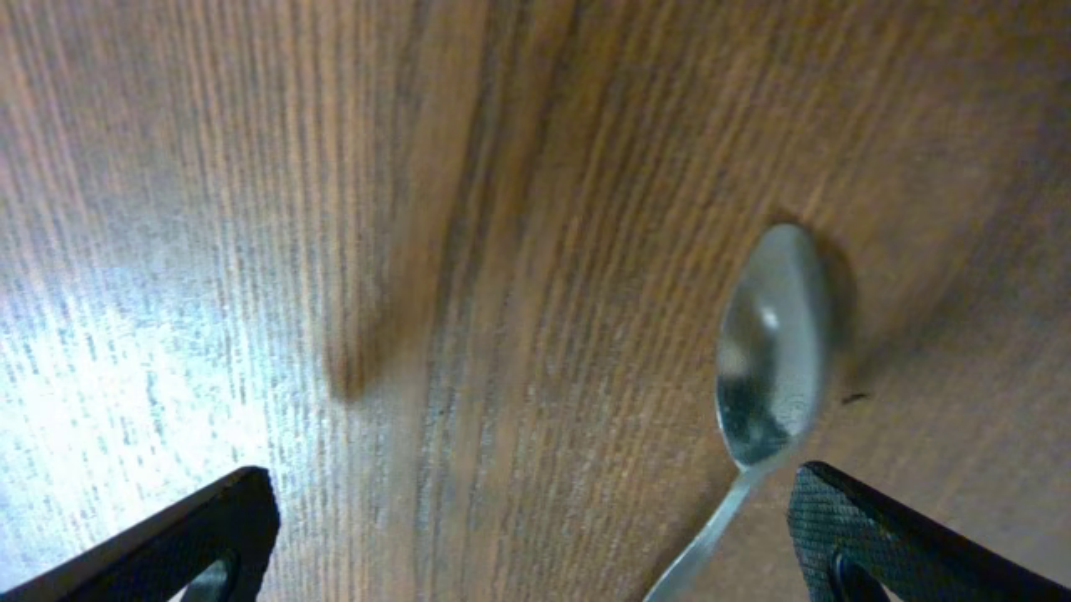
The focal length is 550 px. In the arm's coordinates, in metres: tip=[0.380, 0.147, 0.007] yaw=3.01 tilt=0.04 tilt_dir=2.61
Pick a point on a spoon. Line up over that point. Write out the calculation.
Spoon: at (775, 340)
Going straight down, the gripper lands at: (529, 429)
Gap right in the picture ~ 0.046 m
Gap up in the picture ~ 0.021 m
Picture right, in the arm's axes = (cos(yaw), sin(yaw)) = (cos(3.01), sin(3.01)) = (-0.991, 0.131)
Picture up, in the arm's axes = (-sin(yaw), cos(yaw)) = (-0.131, -0.991)
Move = gap right * picture right + gap up * picture up = 0.046 * (-0.991, 0.131) + 0.021 * (-0.131, -0.991) = (-0.048, -0.015) m
New position = tip + move = (0.380, 0.147) + (-0.048, -0.015) = (0.332, 0.132) m
Length of the move = sqrt((-0.048)**2 + (-0.015)**2) = 0.050 m
Lined up to begin with (within 0.02 m)? 0.050 >= 0.02, so no
